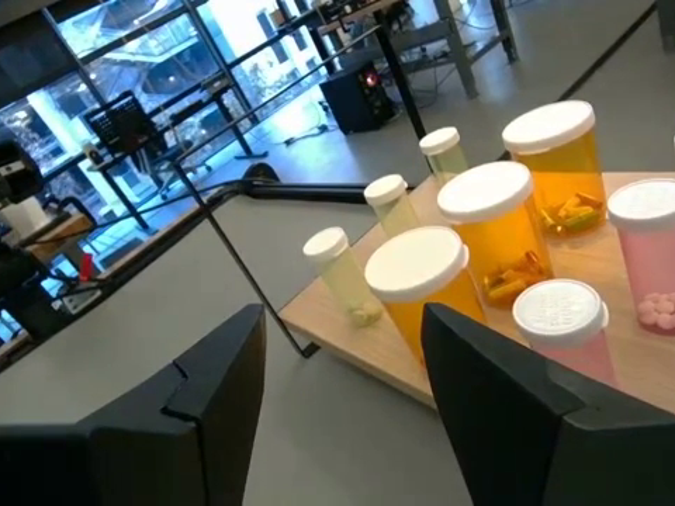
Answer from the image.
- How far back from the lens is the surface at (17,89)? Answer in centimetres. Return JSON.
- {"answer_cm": 376.5}
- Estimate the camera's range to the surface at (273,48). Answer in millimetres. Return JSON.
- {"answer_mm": 4303}
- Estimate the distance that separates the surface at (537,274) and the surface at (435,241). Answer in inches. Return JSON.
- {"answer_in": 3.0}
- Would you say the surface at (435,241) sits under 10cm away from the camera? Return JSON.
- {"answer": false}
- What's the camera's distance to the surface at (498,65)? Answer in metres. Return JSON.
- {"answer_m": 3.291}
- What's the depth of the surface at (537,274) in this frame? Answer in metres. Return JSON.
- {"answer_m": 0.232}
